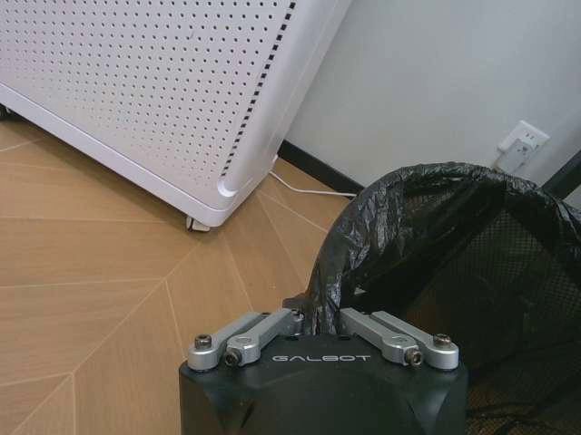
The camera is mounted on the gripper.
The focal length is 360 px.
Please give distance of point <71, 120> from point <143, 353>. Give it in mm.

438 mm

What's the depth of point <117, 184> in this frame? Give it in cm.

72.4 cm

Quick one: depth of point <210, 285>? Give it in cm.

63.8 cm

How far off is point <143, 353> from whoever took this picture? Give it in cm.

49.8 cm

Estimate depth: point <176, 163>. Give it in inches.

24.2 in

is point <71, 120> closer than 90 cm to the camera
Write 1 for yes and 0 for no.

1

